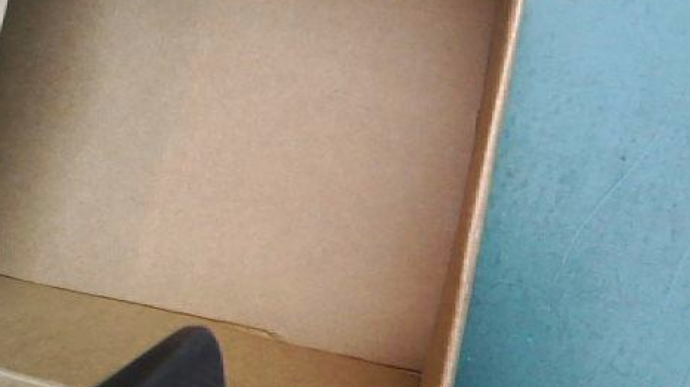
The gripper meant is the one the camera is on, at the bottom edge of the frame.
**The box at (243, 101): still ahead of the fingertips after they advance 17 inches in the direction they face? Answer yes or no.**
No.

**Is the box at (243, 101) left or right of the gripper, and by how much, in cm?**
9.8 centimetres to the left.

